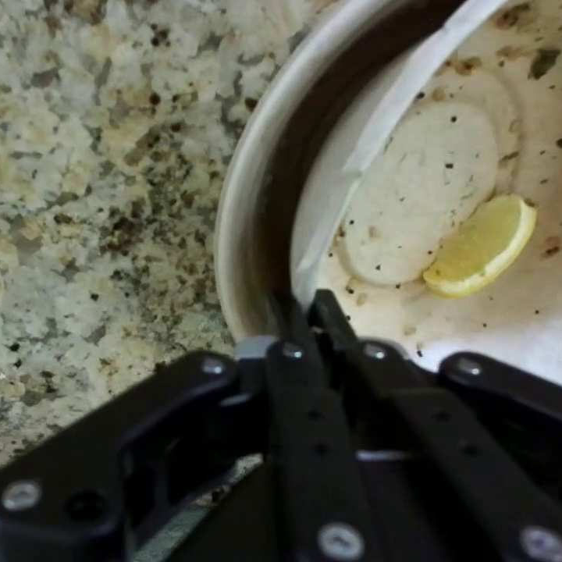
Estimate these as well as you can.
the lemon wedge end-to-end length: 2.2 inches.
